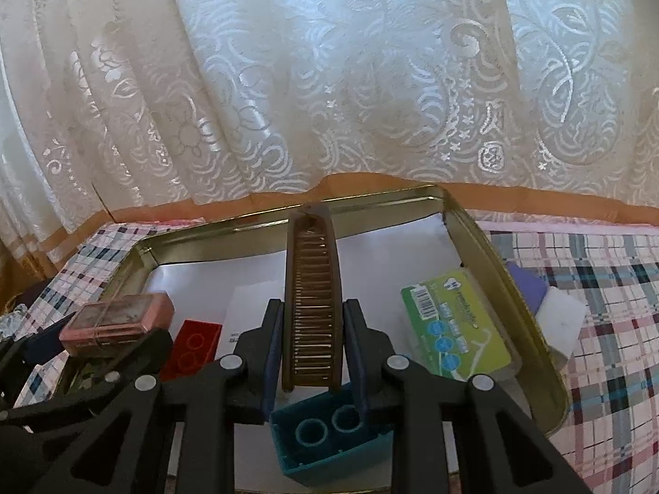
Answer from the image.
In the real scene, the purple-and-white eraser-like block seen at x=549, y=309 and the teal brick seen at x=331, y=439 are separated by 15.3 centimetres, point to point.
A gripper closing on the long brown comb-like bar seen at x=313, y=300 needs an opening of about 2.4 centimetres.
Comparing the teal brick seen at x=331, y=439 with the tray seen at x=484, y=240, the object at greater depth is the tray.
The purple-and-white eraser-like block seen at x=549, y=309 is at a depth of 13.0 centimetres.
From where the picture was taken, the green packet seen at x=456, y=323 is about 13.5 centimetres away.
